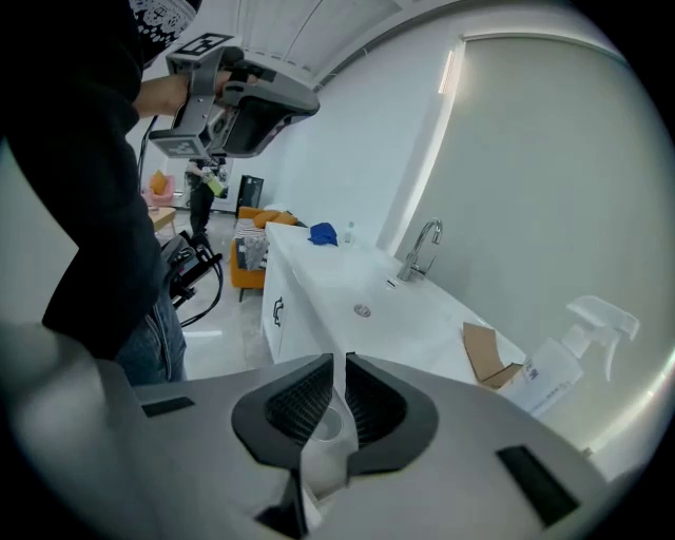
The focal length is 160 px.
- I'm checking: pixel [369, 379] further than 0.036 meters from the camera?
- Yep.
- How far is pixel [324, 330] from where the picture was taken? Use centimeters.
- 25 centimeters.
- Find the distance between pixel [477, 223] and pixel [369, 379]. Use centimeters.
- 82 centimeters.
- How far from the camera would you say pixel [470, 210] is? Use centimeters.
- 56 centimeters.
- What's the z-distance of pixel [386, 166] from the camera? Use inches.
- 29 inches.
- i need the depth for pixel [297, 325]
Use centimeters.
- 46 centimeters.
